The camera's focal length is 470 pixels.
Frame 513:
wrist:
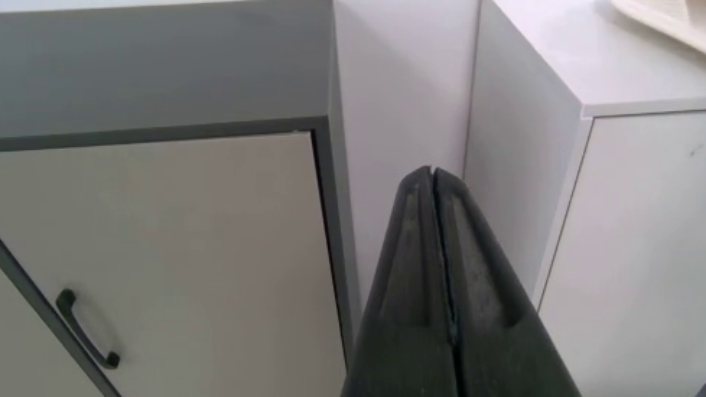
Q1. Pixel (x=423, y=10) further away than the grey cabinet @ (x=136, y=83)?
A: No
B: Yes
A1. B

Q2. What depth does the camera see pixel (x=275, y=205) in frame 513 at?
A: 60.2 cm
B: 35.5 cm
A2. B

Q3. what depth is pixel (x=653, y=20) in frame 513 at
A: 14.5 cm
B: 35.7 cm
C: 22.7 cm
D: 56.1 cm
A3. B

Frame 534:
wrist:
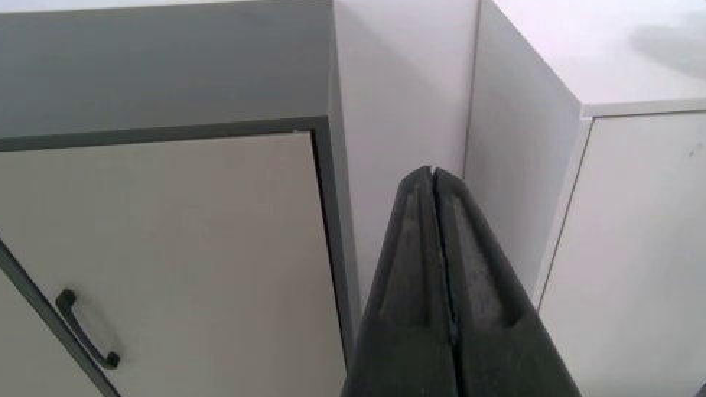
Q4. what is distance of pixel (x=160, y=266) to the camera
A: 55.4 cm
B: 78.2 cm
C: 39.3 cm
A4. C

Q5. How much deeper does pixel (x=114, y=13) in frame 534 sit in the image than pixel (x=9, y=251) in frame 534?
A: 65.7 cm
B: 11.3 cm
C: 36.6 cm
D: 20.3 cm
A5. B

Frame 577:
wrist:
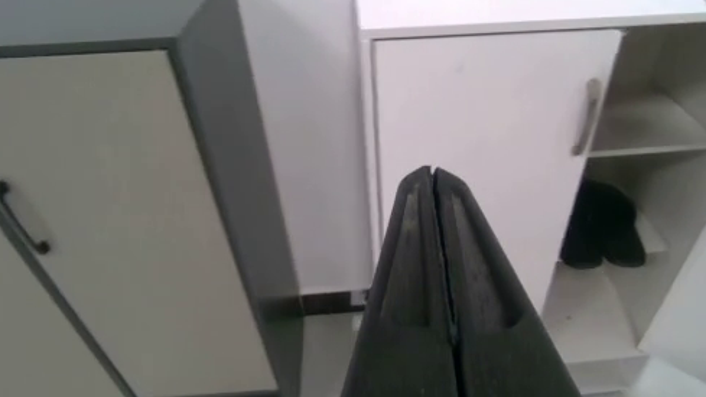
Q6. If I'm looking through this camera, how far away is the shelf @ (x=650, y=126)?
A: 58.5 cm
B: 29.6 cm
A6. A

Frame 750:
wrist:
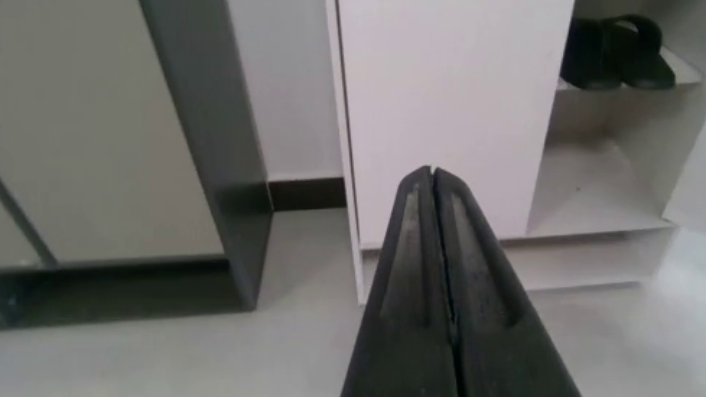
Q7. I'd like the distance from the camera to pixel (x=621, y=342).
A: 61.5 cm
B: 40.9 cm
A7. A

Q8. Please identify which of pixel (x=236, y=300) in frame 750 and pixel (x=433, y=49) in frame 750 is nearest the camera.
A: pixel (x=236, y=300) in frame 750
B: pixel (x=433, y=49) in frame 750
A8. B

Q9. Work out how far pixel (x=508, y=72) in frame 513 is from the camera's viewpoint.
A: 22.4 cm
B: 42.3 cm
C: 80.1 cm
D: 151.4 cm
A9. B

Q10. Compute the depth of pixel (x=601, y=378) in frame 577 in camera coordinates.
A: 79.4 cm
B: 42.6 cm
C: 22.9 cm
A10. A

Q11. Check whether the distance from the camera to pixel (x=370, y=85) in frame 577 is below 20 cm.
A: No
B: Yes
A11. A

